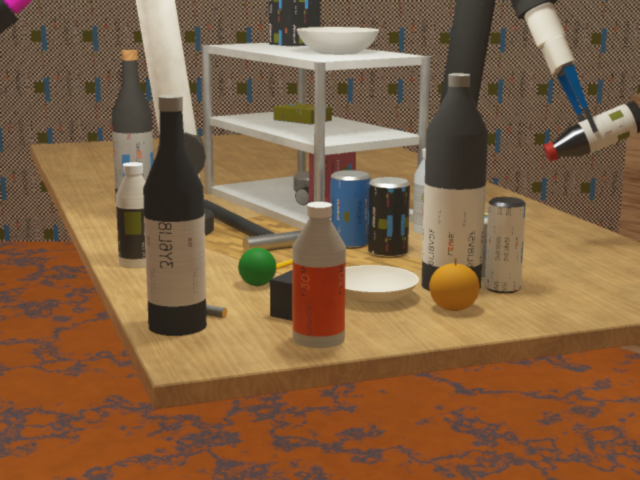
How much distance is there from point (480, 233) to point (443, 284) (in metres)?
0.132

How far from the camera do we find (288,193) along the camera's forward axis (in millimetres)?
2081

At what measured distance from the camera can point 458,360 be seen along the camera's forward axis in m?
1.299

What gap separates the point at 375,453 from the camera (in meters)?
2.656

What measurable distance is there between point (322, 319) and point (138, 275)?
415 millimetres

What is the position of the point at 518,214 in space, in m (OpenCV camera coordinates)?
(0.282, -0.036, 1.473)

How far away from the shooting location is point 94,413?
2881 millimetres

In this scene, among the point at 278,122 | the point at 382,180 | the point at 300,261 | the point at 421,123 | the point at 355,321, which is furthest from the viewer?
the point at 278,122

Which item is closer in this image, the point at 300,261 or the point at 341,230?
the point at 300,261

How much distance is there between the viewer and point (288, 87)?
177.01 inches

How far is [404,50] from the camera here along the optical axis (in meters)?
4.465

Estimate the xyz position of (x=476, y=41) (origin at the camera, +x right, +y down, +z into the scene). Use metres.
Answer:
(0.283, -0.359, 1.878)

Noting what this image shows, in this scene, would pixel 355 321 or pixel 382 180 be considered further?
pixel 382 180

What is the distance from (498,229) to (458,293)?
5.48 inches

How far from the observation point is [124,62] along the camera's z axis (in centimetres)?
194.3

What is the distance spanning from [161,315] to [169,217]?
0.427ft

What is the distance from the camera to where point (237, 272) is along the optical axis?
160.0 centimetres
